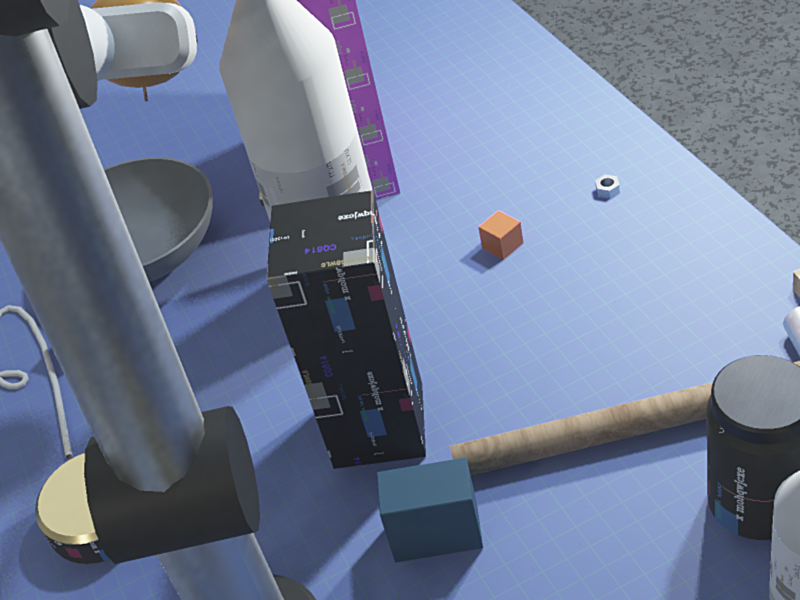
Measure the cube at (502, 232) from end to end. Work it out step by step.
Physical size ≈ 3.8 cm
Edge pixels: (484, 248), (517, 220)
Size in pixels = √((517 - 484)² + (248 - 220)²) = 43 px
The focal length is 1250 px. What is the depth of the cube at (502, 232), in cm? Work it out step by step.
Depth = focal length · physical size / size in pixels = 1250 · 3.8 / 43 = 110.5 cm
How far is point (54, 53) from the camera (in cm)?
54.2
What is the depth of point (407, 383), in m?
0.879
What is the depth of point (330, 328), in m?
0.833
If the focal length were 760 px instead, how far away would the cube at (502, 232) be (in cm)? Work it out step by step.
Depth = focal length · physical size / size in pixels = 760 · 3.8 / 43 = 67.2 cm
